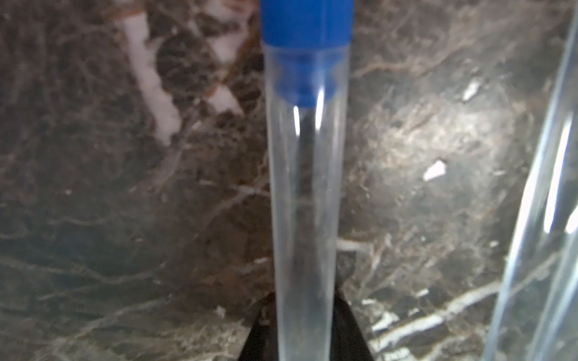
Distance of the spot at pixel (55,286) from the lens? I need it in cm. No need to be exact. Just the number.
9

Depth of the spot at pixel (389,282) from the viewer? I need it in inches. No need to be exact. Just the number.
4

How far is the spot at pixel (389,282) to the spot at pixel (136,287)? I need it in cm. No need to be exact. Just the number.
7

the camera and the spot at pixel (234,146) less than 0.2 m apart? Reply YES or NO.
YES.

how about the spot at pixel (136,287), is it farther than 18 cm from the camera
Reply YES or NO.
NO.

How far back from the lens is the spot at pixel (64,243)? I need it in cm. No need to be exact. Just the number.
9

